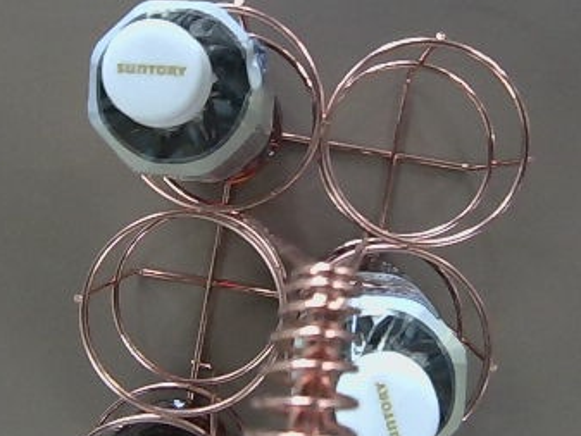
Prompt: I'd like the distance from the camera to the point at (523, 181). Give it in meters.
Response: I'd say 0.455 m.

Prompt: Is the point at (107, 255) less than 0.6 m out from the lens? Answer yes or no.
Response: Yes

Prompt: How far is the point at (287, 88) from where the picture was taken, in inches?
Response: I'd say 18.3 in.

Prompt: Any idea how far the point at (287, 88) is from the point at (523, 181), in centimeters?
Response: It comes to 14.5 cm.

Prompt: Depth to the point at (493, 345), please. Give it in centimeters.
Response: Depth: 46.1 cm.

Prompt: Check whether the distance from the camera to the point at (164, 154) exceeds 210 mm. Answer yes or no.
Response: Yes

